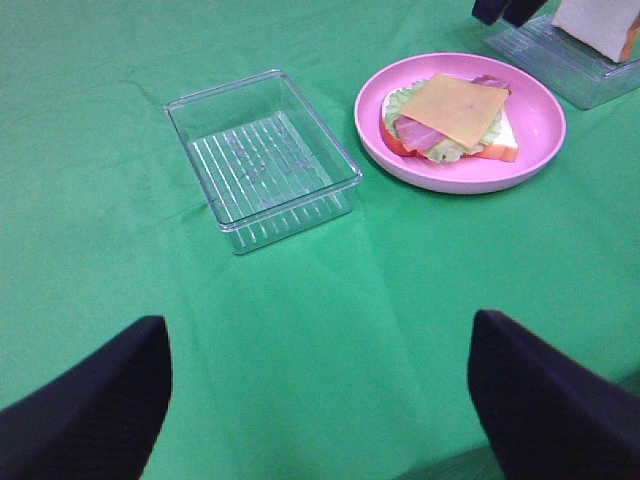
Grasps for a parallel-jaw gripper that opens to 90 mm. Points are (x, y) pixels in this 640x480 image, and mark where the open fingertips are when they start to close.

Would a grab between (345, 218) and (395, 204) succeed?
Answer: No

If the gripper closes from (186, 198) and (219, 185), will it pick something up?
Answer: Yes

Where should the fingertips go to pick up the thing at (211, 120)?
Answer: [[293, 149], [339, 129]]

